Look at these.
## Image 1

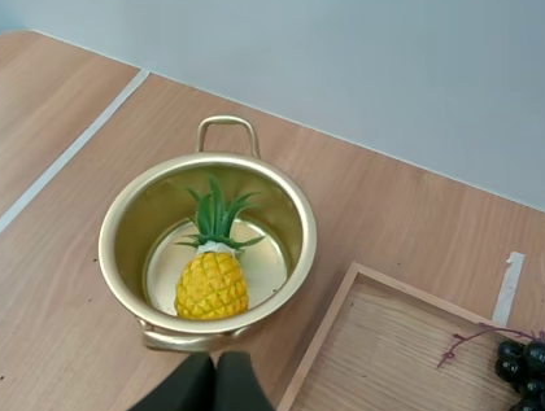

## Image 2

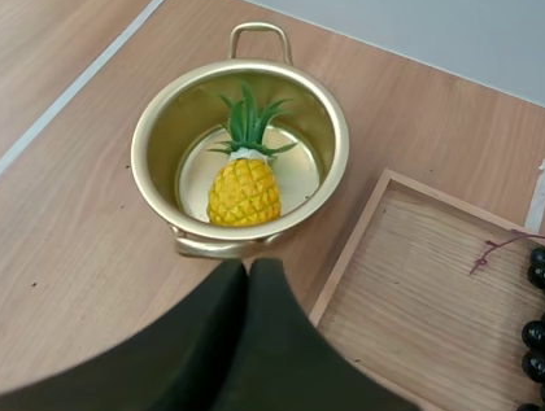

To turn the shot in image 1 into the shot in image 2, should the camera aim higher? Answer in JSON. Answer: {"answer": "no"}
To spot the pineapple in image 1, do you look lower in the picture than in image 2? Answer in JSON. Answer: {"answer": "yes"}
